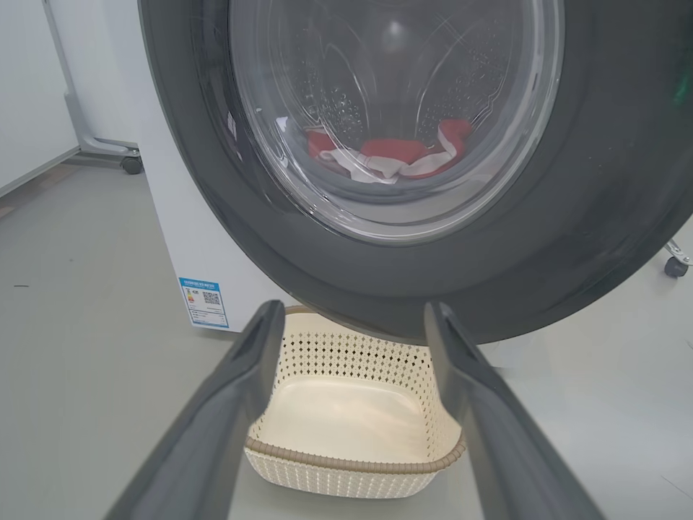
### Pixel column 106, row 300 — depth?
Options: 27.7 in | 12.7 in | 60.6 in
27.7 in

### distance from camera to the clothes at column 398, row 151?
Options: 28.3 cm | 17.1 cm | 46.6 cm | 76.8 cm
46.6 cm

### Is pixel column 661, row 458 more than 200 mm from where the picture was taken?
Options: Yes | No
Yes

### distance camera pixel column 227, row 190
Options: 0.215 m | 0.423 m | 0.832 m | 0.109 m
0.423 m

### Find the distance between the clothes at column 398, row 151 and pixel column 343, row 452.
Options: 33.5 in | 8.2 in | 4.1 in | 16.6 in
16.6 in

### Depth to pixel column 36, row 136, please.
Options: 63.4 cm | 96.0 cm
96.0 cm

